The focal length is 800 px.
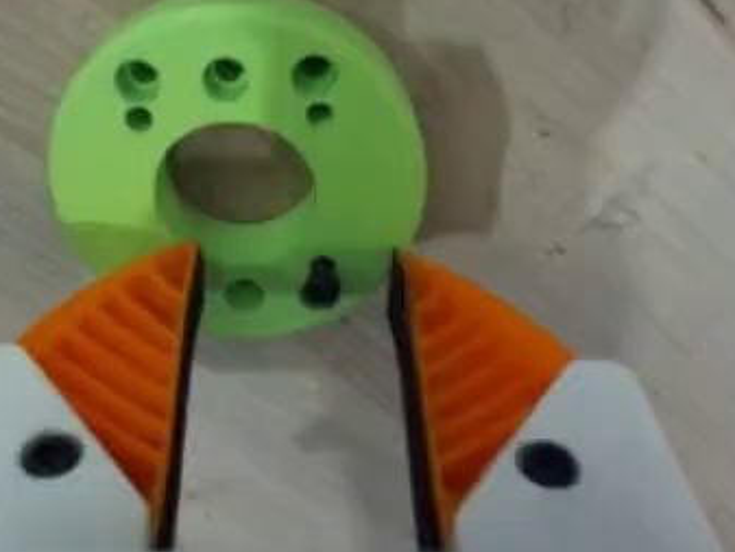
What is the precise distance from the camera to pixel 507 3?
18.2cm

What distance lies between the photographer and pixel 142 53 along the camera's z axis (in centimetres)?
18.2

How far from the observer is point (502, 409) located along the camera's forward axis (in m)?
0.133

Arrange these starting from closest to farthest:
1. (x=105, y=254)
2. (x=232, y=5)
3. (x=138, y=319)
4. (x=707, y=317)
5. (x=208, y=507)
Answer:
1. (x=138, y=319)
2. (x=232, y=5)
3. (x=105, y=254)
4. (x=707, y=317)
5. (x=208, y=507)

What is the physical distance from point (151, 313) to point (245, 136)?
0.201ft

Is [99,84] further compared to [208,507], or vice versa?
[208,507]

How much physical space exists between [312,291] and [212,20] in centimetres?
7.2

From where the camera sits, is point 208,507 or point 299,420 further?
point 208,507

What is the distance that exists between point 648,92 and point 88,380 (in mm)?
144

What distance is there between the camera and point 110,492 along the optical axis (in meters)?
0.106

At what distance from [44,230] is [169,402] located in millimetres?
105

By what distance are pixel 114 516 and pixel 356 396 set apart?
5.77 inches

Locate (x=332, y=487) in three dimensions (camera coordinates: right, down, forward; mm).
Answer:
(-12, 71, 269)

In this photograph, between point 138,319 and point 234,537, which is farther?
point 234,537

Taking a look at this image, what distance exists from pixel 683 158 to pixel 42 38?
15.9 cm

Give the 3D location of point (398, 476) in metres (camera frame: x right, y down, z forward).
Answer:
(0.009, 0.066, 0.267)

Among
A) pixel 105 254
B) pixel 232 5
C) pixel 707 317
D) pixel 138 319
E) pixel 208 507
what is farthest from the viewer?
pixel 208 507

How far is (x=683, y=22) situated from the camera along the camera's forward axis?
187 millimetres

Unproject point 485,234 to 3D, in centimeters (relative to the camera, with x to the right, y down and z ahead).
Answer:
(3.1, -1.1, 21.6)

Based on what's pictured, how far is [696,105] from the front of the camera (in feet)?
0.650

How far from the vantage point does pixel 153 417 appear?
0.123 meters

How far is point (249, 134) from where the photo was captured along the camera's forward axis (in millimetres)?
194

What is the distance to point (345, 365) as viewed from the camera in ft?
0.786
